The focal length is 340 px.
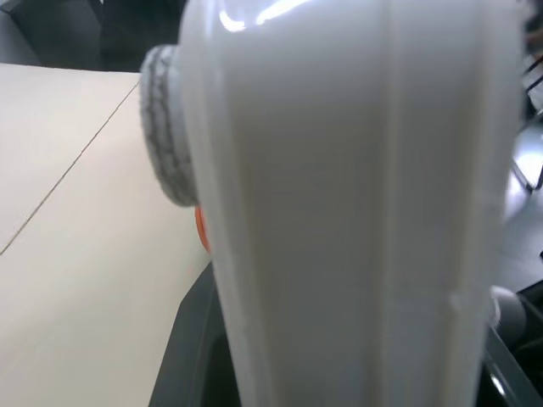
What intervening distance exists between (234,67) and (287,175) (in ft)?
0.058

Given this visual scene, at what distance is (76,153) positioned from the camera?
35.8cm

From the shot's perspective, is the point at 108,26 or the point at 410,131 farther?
the point at 108,26

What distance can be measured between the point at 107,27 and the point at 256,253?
104.2 cm

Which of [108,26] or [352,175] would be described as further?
[108,26]

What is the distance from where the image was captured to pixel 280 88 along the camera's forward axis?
0.160 feet

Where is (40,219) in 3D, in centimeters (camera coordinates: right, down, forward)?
(-20.4, 1.3, 29.1)

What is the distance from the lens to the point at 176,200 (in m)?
0.064

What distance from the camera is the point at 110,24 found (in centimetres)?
86.9

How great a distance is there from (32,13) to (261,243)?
3.551ft

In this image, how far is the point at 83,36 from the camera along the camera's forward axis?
2.953 feet

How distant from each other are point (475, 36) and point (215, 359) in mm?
66

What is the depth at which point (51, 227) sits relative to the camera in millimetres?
285

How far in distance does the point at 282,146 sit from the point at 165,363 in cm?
4.4

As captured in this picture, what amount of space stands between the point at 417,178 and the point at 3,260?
0.312 meters

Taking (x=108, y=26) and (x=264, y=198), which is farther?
(x=108, y=26)

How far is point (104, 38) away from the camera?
0.890m

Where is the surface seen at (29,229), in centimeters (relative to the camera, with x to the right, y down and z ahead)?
(-20.6, 2.1, 28.1)

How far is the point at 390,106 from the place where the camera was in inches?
1.97

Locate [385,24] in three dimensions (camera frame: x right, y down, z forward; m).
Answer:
(0.017, -0.027, 0.049)

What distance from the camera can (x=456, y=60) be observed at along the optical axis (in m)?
0.048
